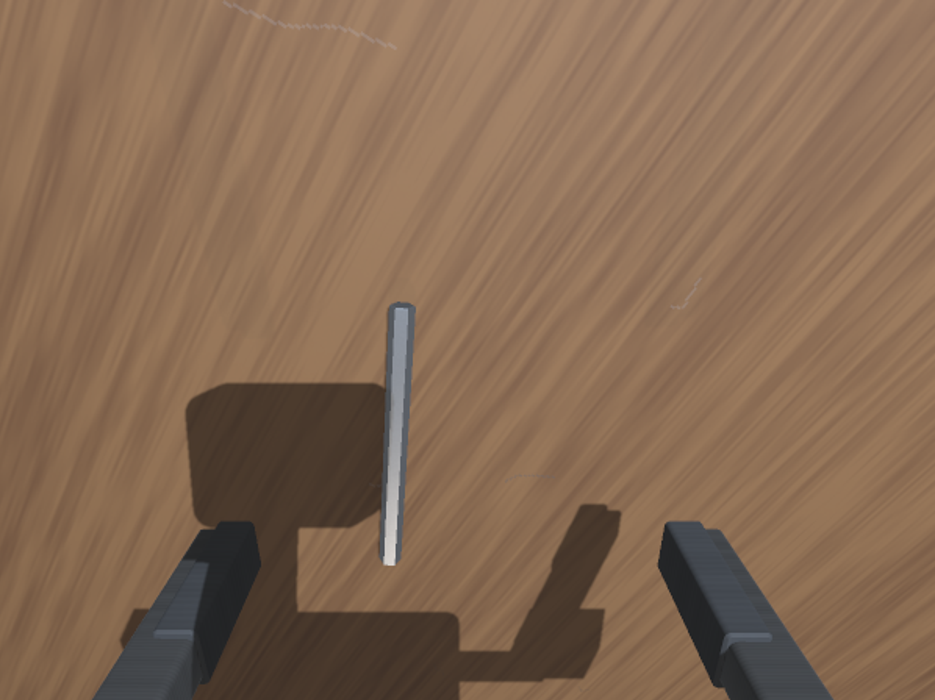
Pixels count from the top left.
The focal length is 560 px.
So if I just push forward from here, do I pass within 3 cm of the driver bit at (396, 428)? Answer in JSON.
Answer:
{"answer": true}
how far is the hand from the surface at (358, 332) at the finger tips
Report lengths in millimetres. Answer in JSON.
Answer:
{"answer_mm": 58}
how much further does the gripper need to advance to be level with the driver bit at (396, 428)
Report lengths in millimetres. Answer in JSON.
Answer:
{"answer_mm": 32}
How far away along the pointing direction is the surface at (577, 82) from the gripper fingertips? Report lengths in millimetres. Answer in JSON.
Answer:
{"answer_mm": 37}
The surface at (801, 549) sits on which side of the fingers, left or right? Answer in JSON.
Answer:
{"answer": "right"}
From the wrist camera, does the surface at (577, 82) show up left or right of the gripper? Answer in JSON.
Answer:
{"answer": "right"}
